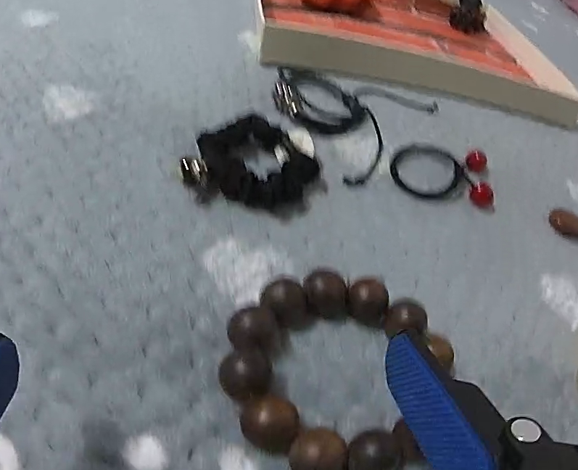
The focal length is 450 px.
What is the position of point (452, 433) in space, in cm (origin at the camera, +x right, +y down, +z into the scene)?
(3.6, 4.1, 8.4)

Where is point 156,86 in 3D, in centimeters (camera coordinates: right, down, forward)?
(-8.5, -9.8, 27.5)

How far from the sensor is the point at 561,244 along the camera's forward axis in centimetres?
26.2

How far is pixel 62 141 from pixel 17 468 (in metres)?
0.175

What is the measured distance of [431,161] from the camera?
0.285 m

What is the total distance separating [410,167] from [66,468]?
0.244 m

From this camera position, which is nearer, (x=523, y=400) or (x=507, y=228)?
(x=523, y=400)

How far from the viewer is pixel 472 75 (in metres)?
0.340

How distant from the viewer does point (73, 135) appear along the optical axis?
224mm

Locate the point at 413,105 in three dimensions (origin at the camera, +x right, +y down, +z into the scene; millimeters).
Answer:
(99, -97, 329)

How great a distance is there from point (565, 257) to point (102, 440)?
0.909 feet

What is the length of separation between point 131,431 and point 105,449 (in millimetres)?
11

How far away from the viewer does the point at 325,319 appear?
0.614ft

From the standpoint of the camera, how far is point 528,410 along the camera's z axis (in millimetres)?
171

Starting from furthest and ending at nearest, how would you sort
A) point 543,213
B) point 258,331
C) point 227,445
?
point 543,213
point 258,331
point 227,445

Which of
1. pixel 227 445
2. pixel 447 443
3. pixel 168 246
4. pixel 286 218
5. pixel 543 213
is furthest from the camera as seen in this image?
pixel 543 213

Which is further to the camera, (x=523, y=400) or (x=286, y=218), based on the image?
(x=286, y=218)

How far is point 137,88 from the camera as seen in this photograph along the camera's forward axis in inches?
10.58

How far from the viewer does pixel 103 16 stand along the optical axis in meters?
0.339

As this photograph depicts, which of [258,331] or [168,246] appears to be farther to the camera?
[168,246]

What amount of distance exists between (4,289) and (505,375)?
8.67 inches

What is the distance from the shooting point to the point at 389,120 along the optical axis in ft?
1.005

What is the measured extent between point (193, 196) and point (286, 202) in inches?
1.87
